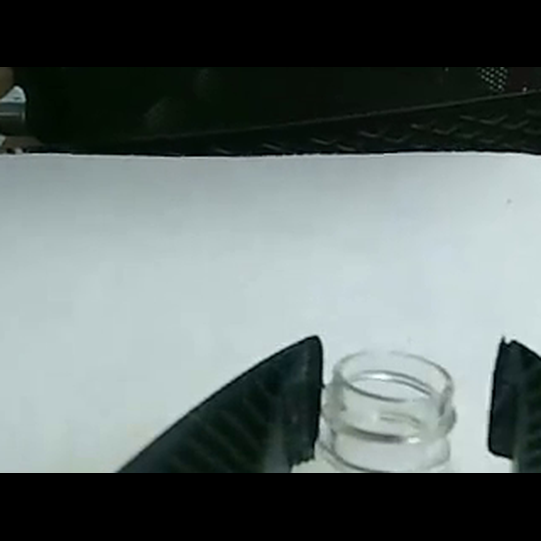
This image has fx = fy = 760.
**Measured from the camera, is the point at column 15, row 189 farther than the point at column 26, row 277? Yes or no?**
yes

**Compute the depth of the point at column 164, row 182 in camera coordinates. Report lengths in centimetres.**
~38.7 cm

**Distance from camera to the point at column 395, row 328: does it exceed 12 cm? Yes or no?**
yes

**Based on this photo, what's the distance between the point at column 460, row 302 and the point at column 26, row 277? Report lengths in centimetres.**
~18.3 cm

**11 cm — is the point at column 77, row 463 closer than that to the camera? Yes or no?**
no

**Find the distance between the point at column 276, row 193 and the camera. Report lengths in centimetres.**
~37.0 cm

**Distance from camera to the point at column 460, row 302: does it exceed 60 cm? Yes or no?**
no

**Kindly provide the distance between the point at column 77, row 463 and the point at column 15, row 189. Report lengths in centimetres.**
~17.9 cm

